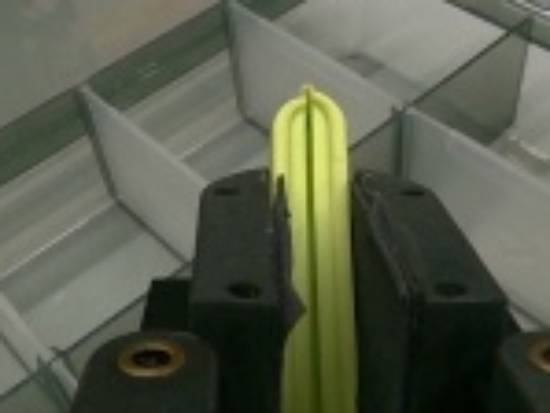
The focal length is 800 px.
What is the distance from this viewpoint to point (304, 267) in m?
0.094

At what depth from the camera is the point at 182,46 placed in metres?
0.215

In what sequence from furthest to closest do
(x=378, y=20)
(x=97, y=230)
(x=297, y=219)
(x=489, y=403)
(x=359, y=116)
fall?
(x=378, y=20) > (x=97, y=230) > (x=359, y=116) > (x=297, y=219) > (x=489, y=403)

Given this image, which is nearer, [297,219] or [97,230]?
[297,219]

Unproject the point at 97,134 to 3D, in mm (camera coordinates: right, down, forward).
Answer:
(-45, -18, 204)

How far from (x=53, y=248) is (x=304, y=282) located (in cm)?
13.4

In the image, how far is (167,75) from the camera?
21.8cm

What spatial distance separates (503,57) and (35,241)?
0.130 metres

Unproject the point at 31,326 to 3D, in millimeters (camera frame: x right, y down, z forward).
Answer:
(-61, 30, 197)

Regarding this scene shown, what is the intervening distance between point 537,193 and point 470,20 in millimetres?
66

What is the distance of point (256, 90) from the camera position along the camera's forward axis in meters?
0.227

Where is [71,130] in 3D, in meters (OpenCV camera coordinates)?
(-0.051, -0.019, 0.203)

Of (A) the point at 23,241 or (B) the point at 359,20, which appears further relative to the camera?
(B) the point at 359,20

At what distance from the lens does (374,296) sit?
0.284ft

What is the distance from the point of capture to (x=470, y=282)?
8.0 centimetres

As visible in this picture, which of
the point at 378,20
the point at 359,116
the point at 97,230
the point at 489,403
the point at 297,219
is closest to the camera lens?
the point at 489,403

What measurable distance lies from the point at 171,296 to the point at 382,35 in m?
0.172

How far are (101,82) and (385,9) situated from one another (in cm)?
8.7

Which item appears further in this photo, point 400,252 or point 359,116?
point 359,116

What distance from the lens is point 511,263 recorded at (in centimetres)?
18.4

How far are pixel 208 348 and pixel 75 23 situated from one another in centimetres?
23.0

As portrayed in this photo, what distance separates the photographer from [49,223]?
217 mm

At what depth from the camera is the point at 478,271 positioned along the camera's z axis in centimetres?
8.2
